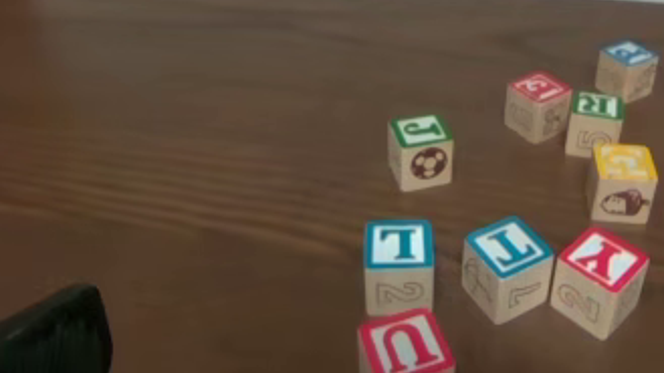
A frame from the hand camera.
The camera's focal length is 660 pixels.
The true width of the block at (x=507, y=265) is 1.7 inches.
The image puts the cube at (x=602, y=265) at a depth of 11.2 inches.
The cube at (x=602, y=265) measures 1.6 inches across.
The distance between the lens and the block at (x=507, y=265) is 11.2 inches.
